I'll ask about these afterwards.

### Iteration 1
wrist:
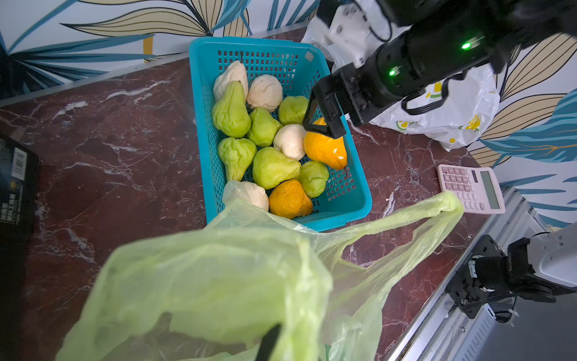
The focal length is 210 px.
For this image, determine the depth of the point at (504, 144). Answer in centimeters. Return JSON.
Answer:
{"answer_cm": 59.6}

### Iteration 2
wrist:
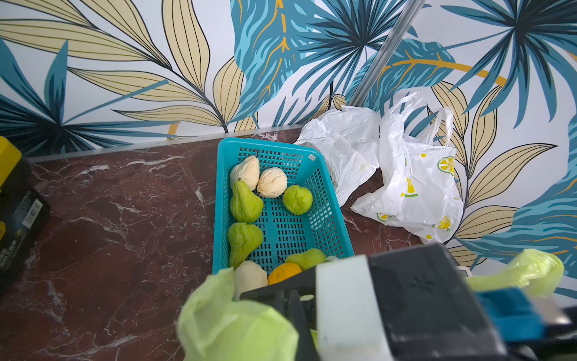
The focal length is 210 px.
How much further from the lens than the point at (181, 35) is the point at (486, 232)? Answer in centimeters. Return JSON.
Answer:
{"answer_cm": 19.6}
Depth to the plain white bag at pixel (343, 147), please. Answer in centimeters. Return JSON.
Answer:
{"answer_cm": 58.3}
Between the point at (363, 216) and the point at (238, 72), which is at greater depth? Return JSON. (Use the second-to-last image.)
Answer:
{"answer": "point at (238, 72)"}

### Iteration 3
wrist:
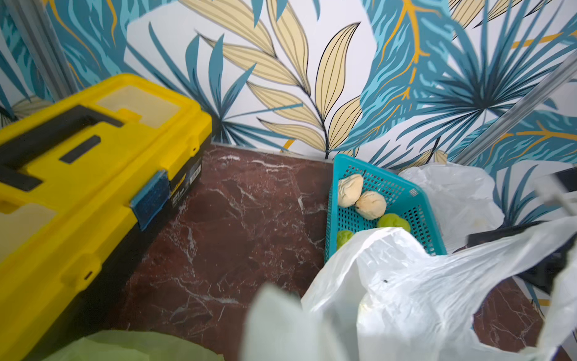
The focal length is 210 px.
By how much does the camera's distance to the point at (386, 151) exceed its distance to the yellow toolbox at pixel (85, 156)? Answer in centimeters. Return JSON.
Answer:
{"answer_cm": 49.9}
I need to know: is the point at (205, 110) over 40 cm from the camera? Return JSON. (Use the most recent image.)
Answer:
{"answer": true}
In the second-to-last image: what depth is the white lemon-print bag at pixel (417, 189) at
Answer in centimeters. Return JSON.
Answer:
{"answer_cm": 57.0}
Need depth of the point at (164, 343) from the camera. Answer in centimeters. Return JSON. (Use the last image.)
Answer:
{"answer_cm": 24.2}
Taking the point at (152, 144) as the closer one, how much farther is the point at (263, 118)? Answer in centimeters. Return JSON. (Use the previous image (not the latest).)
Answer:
{"answer_cm": 15.6}
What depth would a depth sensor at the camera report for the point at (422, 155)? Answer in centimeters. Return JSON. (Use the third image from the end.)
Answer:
{"answer_cm": 57.5}
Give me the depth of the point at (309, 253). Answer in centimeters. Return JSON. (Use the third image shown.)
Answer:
{"answer_cm": 45.7}
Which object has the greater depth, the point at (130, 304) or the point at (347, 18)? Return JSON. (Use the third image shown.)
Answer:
{"answer": "point at (347, 18)"}
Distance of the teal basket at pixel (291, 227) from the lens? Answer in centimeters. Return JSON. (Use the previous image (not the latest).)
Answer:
{"answer_cm": 52.0}
